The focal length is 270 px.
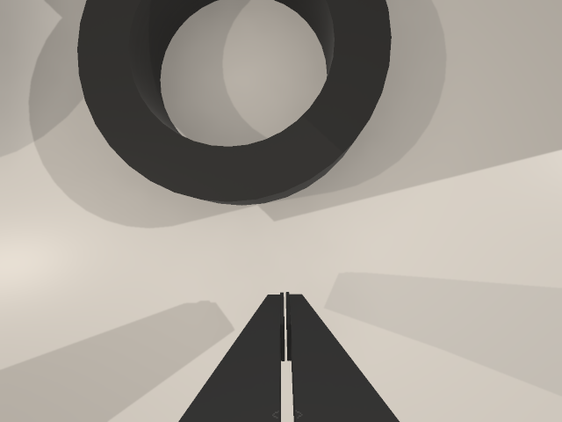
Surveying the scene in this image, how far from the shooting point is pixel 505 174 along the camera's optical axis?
11.6cm

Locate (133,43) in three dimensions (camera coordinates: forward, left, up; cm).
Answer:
(10.5, 5.6, 6.4)

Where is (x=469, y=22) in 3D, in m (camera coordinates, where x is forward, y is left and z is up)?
(0.119, -0.082, 0.082)

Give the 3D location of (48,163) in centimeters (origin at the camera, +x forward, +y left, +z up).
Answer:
(12.8, 10.8, 2.2)

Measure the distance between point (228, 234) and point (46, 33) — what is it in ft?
0.424

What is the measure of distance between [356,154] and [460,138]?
45 mm

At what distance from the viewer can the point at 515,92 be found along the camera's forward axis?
0.385ft

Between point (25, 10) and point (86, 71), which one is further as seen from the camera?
point (25, 10)

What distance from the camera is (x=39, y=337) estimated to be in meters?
0.125

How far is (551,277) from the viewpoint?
0.374ft

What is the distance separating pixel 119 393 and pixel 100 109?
0.396 ft

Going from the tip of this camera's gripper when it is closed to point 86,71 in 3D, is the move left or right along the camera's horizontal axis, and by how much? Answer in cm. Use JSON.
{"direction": "left", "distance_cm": 7.4}

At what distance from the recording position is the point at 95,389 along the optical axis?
123mm

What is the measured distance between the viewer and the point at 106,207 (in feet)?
0.412

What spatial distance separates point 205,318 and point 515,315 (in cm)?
13.1

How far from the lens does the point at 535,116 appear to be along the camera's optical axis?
117 millimetres

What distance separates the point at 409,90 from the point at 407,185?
4.1 centimetres

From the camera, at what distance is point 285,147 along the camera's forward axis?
98 millimetres

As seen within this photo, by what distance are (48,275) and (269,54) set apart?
142 mm

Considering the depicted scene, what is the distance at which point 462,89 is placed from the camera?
0.119 m

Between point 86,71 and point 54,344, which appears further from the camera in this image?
point 54,344

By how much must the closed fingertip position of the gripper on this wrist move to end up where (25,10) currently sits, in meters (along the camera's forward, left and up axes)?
(0.030, 0.124, 0.132)

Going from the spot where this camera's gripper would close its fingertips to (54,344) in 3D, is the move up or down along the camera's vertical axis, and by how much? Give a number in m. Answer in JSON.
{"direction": "down", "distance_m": 0.024}

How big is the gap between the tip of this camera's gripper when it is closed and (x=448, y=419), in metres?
0.086
